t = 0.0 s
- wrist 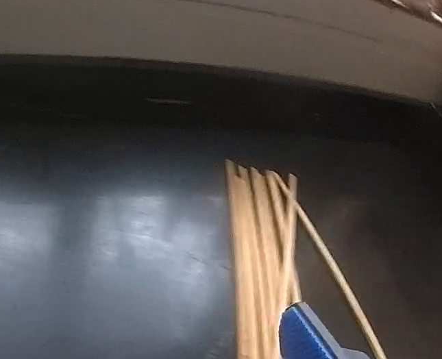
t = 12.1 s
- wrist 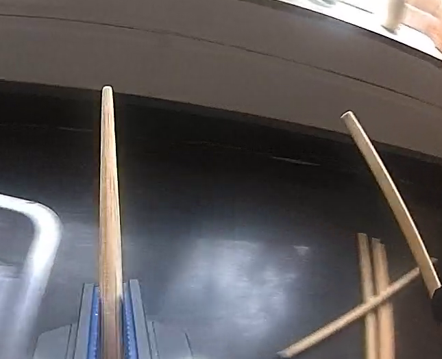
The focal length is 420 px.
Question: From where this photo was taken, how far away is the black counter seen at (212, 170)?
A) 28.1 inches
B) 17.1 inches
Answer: B

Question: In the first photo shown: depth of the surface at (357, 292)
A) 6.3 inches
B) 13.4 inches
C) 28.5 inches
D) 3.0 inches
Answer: B

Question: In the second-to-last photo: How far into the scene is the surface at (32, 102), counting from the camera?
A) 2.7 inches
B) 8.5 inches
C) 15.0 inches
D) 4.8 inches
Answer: C

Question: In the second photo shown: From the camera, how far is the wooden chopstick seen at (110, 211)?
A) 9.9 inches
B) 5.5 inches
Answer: B

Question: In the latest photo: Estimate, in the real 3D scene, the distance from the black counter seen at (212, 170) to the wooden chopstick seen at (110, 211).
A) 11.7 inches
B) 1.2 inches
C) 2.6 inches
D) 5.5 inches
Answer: A

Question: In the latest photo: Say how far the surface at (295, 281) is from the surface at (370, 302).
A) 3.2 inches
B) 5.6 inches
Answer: A

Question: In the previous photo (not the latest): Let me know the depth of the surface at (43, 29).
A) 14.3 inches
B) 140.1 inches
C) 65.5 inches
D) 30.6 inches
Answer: A

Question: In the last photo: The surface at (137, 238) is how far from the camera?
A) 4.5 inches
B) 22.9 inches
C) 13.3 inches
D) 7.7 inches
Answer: C

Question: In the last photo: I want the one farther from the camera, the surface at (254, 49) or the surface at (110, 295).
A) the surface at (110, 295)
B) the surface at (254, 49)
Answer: B

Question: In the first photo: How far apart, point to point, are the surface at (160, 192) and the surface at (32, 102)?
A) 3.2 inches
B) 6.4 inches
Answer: B

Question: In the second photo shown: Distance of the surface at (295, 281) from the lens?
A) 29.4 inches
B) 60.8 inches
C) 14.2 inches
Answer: C

